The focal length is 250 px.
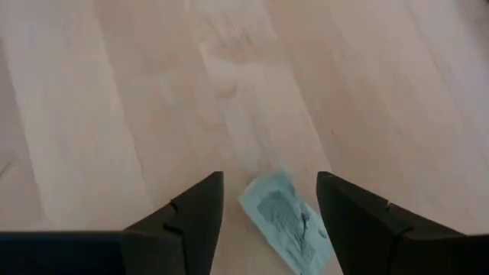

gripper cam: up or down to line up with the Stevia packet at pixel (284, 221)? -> down
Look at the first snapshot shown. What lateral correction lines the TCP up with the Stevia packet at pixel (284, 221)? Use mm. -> right 9
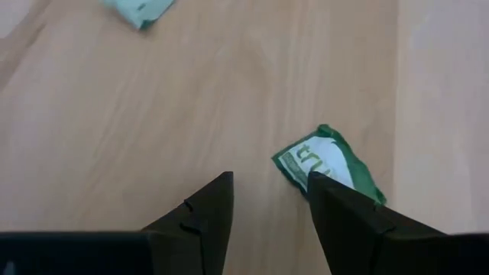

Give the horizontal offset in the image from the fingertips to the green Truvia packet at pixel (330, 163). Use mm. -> right 29
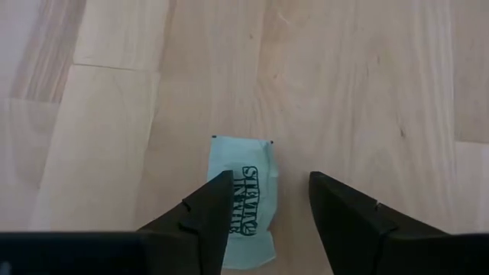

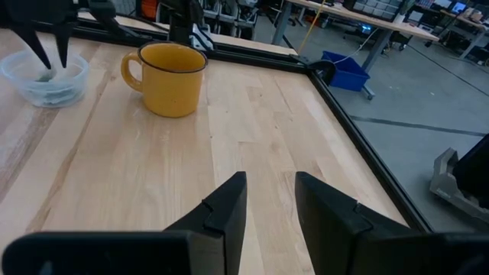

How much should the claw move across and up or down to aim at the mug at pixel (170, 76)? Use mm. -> left 126, up 13
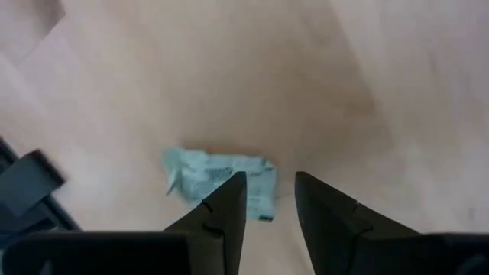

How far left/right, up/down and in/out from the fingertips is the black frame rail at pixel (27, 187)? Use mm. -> left 145, down 25, forward 35
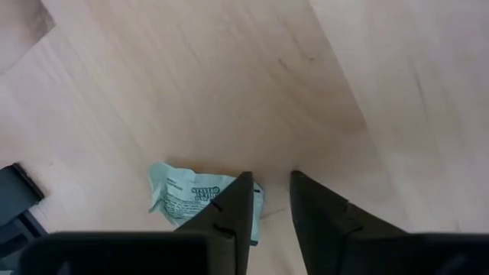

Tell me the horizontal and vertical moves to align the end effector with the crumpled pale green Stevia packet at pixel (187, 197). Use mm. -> left 39, down 13
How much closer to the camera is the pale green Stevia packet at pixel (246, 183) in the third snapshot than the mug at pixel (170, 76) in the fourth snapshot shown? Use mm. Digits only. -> 272
